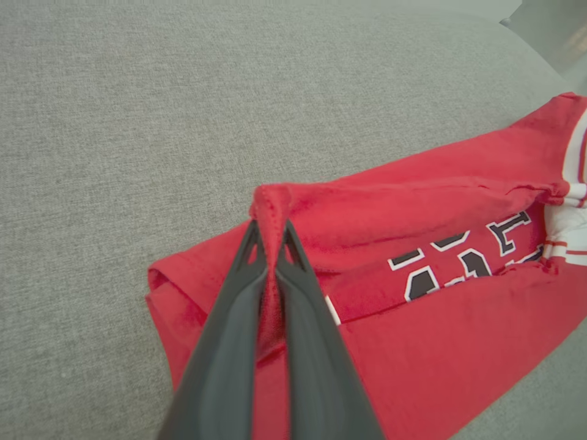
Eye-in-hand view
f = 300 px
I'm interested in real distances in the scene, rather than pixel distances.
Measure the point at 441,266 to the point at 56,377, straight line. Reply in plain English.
Just about 223mm.
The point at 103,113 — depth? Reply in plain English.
About 168mm from the camera.
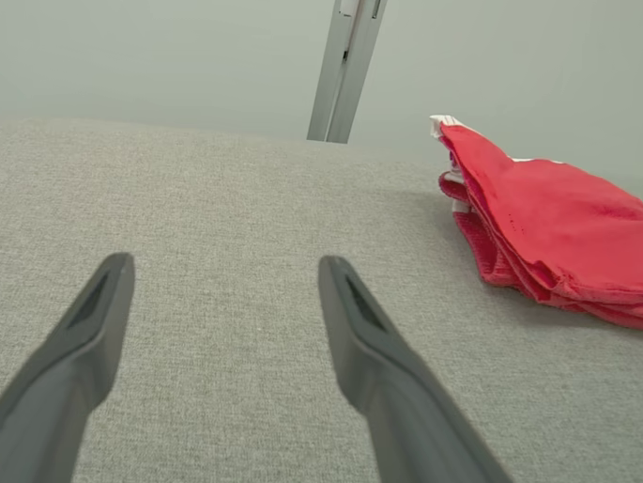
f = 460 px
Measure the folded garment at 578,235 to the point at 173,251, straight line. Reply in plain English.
Just about 260mm.
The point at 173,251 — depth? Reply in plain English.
About 285mm from the camera.
